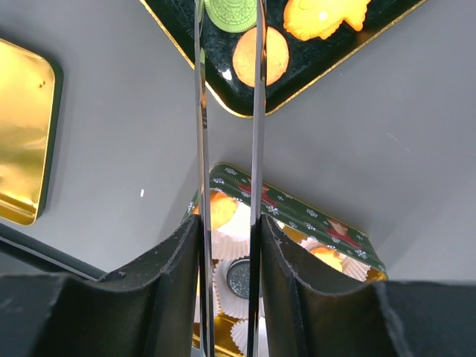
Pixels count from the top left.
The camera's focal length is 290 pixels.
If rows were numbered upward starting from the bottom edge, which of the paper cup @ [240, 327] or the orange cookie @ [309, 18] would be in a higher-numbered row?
the orange cookie

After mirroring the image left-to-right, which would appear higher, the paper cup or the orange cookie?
the orange cookie

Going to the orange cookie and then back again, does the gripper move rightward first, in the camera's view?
yes

